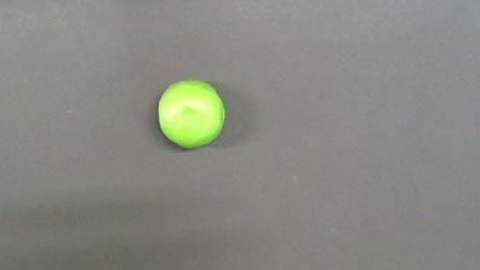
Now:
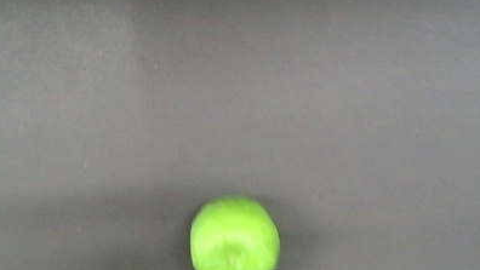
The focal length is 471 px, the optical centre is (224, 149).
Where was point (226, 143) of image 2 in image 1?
[184, 41]
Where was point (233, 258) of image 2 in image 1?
[190, 116]
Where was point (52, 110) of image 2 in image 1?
[47, 15]
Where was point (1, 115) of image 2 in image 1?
[5, 19]
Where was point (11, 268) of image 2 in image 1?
[15, 144]
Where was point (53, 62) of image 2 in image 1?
out of view
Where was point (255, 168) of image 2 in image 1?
[206, 61]
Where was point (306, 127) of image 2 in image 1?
[244, 29]
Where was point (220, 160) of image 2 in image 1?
[179, 54]
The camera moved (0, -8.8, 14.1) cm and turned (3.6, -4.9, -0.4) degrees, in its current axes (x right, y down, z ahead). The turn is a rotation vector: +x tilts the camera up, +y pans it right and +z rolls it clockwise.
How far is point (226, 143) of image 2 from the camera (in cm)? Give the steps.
Same point in image 1: (184, 41)
Lens distortion: small
Corrected for the turn = (184, 41) rotated by (-3.6, 4.9, 0.4) degrees = (225, 72)
Disparity in y = 72 - 143 = -71 px
Pixels from centre = 72 - 149 = -77 px
Depth = (focal length · move down - pixels from centre · move ahead) / disparity = (471 · (-8.8) - (-77) · 14.1) / (-71) = (-4144.8 - (-1085.7)) / (-71) = -3059.1 / (-71) = 43.1 cm
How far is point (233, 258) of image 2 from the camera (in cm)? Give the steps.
Same point in image 1: (190, 116)
Lens distortion: small
Corrected for the turn = (190, 116) rotated by (-3.6, 4.9, 0.4) degrees = (231, 146)
Disparity in y = 146 - 258 = -112 px
Pixels from centre = 146 - 149 = -3 px
Depth = (focal length · move down - pixels from centre · move ahead) / disparity = (471 · (-8.8) - (-3) · 14.1) / (-112) = (-4144.8 - (-42.3)) / (-112) = -4102.5 / (-112) = 36.6 cm
